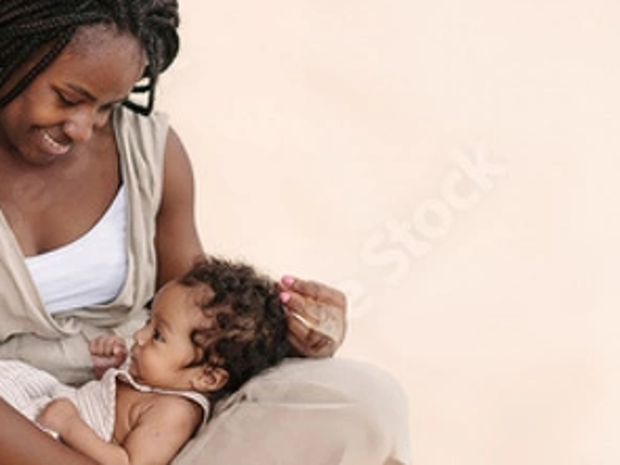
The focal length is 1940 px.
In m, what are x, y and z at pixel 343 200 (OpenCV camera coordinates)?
(0.07, -0.07, 4.29)

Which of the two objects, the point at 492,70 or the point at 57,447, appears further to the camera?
the point at 492,70

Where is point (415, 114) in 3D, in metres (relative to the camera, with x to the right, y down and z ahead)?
(0.24, -0.27, 4.40)

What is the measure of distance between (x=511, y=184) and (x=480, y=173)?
8cm

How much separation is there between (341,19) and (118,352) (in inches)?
65.4

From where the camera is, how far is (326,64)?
14.5ft

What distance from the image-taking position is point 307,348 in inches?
113

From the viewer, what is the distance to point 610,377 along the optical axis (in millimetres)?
3840

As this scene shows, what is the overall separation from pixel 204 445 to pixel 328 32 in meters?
1.82

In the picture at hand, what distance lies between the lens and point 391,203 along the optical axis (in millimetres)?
4300

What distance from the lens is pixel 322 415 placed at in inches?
108

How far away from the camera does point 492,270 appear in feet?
13.9

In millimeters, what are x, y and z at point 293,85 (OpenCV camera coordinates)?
(-38, -333, 4399)

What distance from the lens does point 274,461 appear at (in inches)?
109

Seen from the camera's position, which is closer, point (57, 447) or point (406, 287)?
point (57, 447)

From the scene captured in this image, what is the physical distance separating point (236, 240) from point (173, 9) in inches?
54.4

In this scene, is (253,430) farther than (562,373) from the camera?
No

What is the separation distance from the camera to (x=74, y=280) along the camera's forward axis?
2937mm

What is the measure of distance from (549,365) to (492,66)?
0.86 m

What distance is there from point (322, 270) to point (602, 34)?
884mm

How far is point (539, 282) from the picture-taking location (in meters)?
4.18
